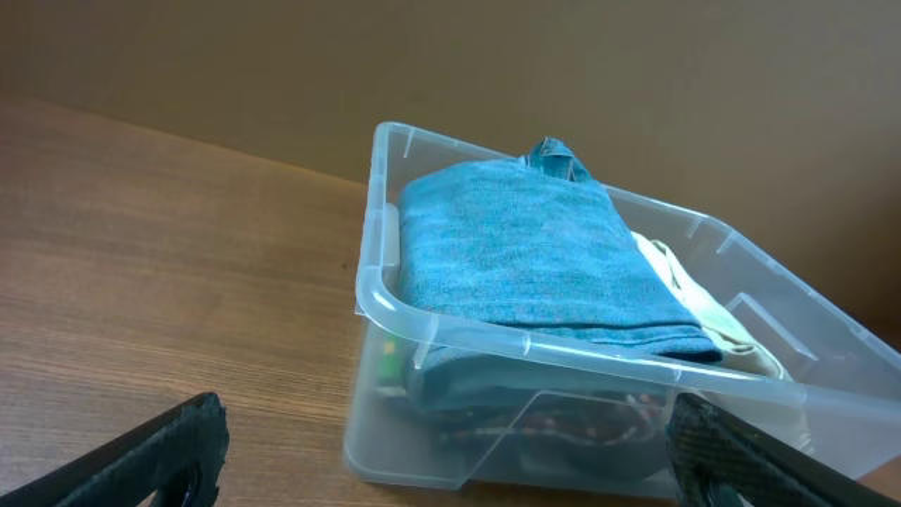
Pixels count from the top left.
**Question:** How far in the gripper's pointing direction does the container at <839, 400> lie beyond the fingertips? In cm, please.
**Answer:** 11.2

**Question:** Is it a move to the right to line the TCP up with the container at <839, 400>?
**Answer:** Yes

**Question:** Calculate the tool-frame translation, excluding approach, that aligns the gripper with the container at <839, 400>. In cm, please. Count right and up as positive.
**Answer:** 20.6, -10.4

